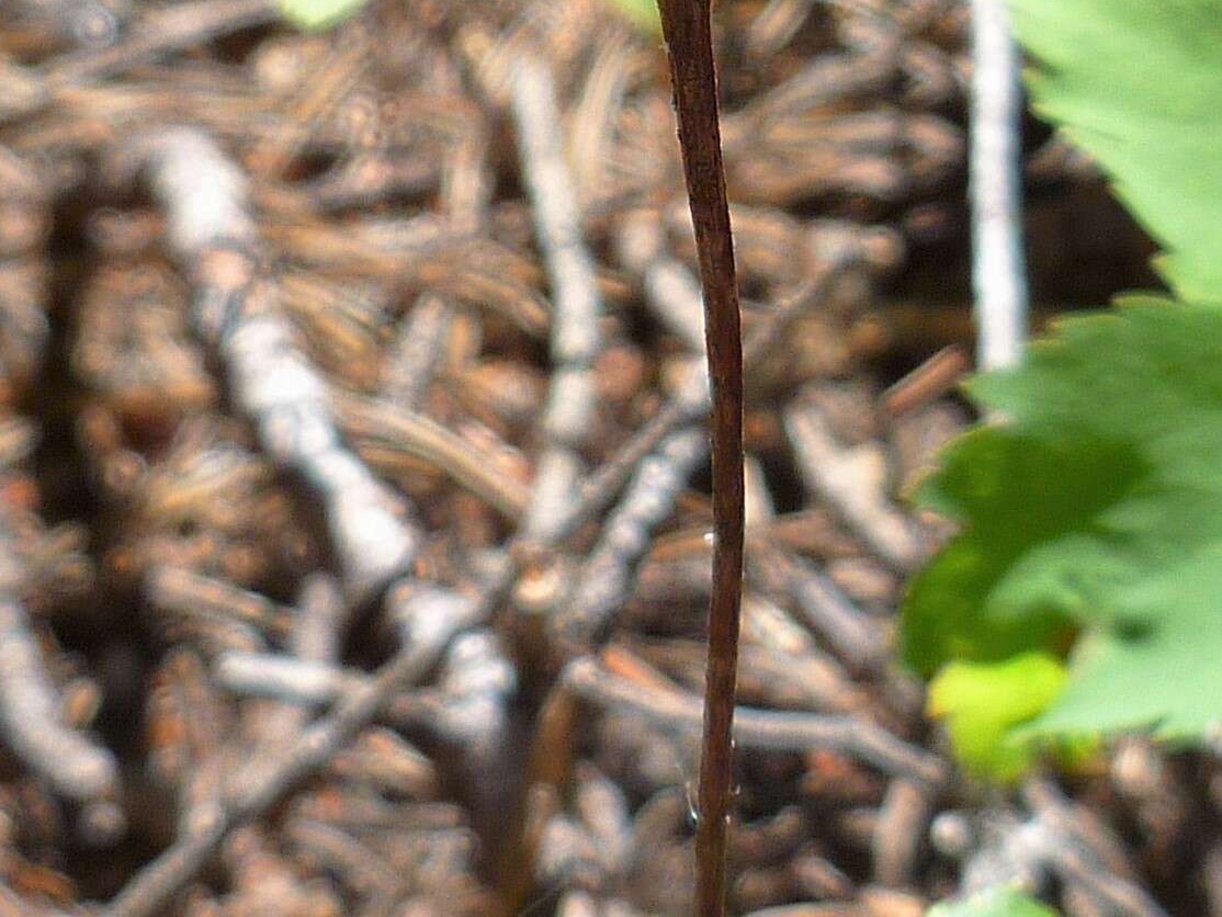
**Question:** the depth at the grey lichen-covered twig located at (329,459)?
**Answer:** Around 6.3 inches.

